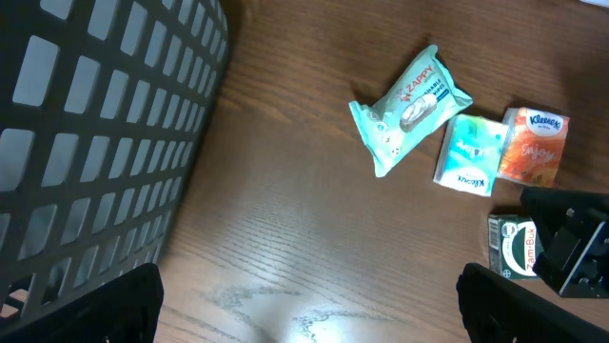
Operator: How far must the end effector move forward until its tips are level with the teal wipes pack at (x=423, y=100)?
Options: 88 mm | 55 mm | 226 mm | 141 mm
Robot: 226 mm
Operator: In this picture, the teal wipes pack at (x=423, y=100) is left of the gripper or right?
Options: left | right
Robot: right
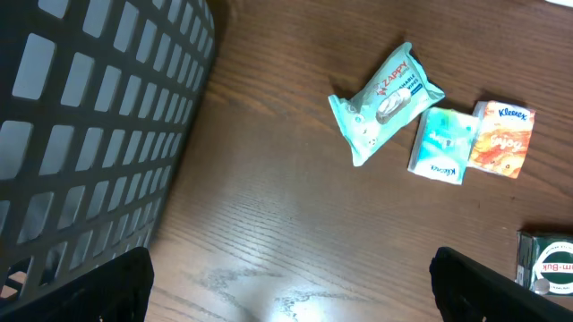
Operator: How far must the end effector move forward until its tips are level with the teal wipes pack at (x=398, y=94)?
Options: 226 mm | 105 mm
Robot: 226 mm
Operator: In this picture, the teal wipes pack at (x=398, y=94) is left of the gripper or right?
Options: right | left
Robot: right
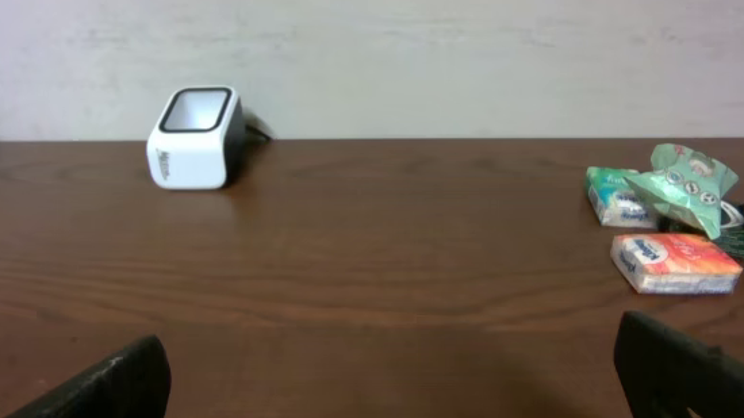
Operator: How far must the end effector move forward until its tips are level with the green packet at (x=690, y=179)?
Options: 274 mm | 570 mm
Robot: 274 mm
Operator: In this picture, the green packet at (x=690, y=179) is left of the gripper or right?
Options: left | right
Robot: right
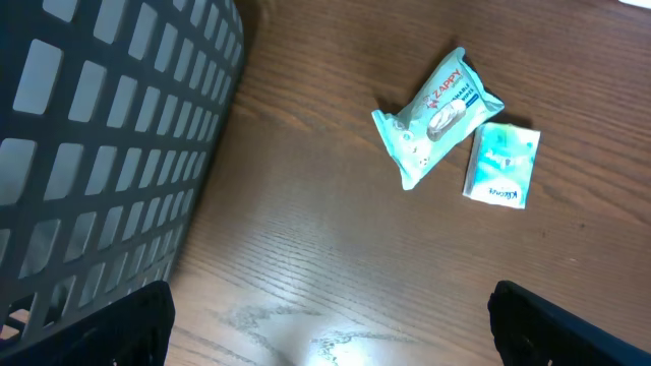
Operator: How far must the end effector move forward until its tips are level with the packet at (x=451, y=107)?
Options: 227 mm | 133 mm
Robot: 227 mm
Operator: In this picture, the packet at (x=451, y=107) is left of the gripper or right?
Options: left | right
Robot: right
